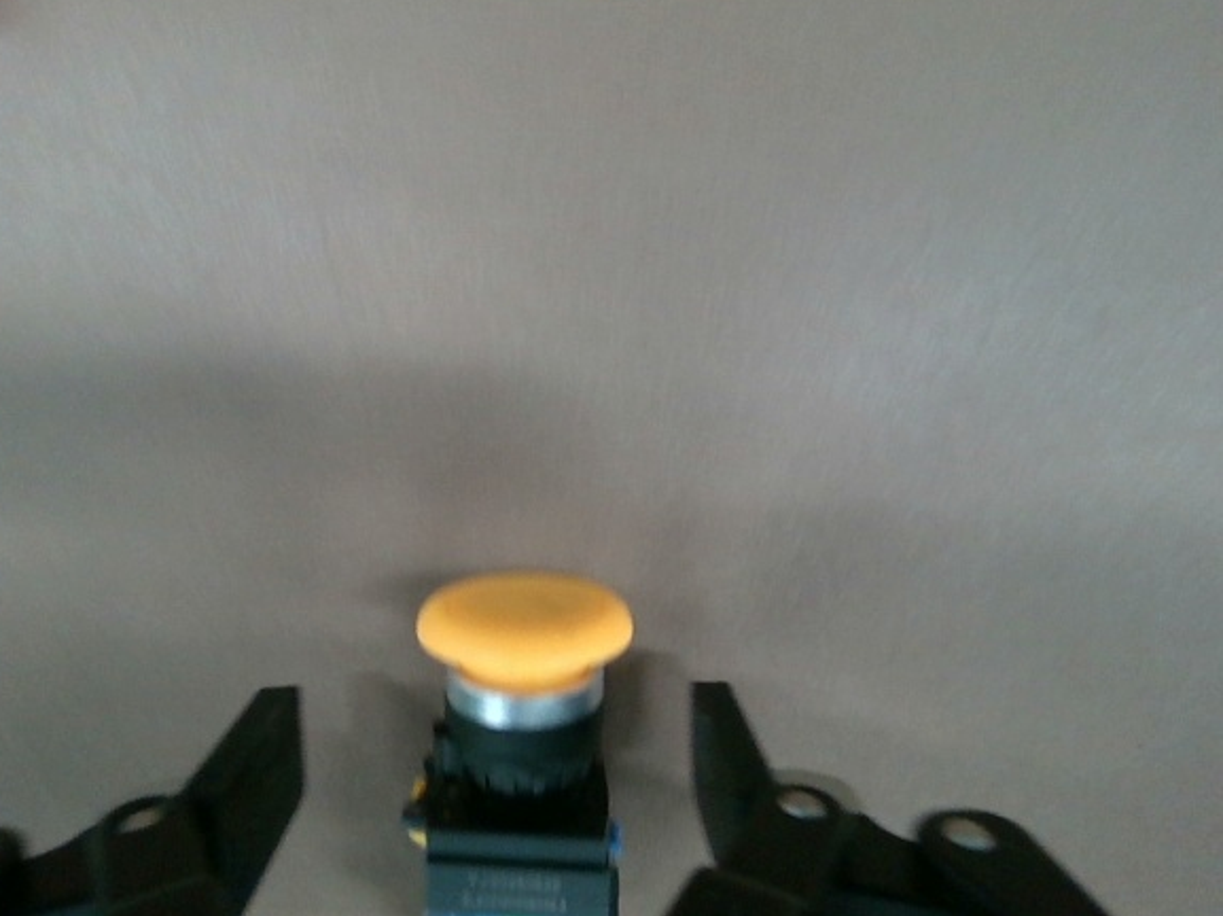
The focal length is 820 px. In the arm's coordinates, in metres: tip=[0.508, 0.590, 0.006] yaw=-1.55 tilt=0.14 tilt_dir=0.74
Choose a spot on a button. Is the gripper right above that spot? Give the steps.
Button: at (522, 624)
Spot straight below the gripper: (495, 711)
Offset right in the picture ≈ 0.008 m
Offset up in the picture ≈ 0.022 m
Picture right, in the arm's axes = (cos(yaw), sin(yaw)) = (cos(-1.55), sin(-1.55)) = (0.021, -1.000)
Picture up, in the arm's axes = (-sin(yaw), cos(yaw)) = (1.000, 0.021)
Move = offset right × picture right + offset up × picture up = 0.008 × (0.021, -1.000) + 0.022 × (1.000, 0.021) = (0.022, -0.008) m
Target = tip + move = (0.508, 0.590) + (0.022, -0.008) = (0.530, 0.582) m
Distance to move = √(0.022² + (-0.008)²) = 0.023 m
Lined up (within 0.02 m)? 0.023 ≥ 0.02, so no
